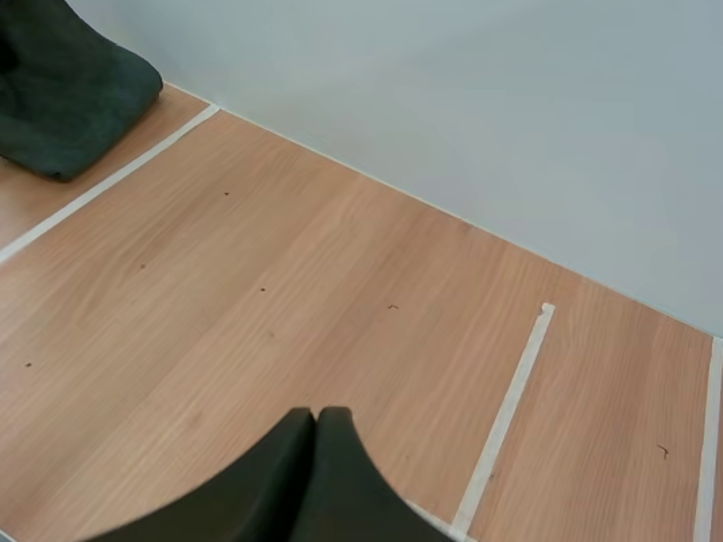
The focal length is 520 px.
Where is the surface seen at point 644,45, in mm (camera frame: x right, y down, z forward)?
(206, -165, 375)

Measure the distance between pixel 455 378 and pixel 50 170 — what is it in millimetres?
428

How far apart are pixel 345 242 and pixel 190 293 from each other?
0.155 metres

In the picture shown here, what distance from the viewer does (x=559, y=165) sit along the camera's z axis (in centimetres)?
46.9

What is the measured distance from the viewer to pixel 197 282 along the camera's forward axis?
0.472m

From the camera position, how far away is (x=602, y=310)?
1.649ft

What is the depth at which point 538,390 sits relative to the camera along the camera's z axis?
0.437m

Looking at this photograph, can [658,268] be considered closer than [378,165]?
Yes

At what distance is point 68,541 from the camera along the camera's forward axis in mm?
331

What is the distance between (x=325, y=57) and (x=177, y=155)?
19.5 cm

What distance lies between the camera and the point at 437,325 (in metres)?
0.470

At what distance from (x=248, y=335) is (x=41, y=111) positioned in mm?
338

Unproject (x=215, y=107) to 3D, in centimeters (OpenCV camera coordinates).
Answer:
(-17.6, -19.8, 64.2)

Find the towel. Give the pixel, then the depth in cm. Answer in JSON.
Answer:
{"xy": [46, 73], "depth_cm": 56.4}

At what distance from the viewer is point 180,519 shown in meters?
0.064

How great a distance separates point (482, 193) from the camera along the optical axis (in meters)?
0.533

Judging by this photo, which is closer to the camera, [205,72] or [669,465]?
[669,465]
